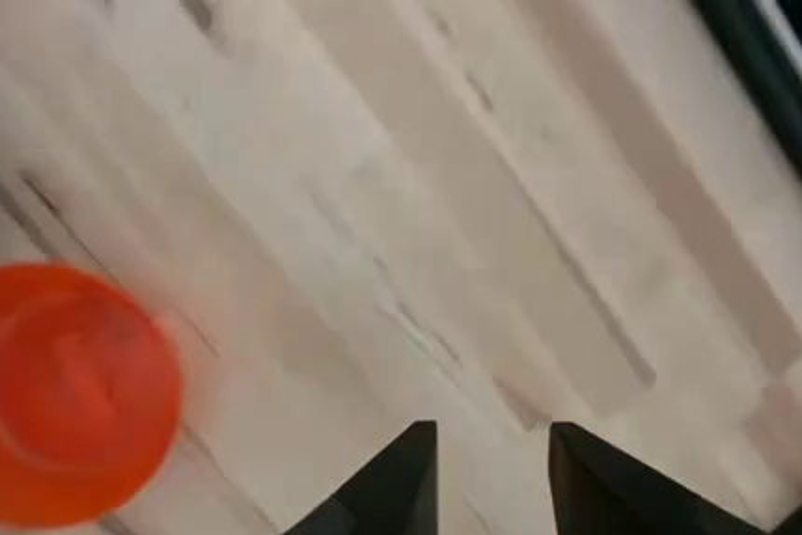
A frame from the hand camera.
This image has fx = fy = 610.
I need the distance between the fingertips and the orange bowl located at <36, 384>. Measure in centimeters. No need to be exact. 29 centimeters
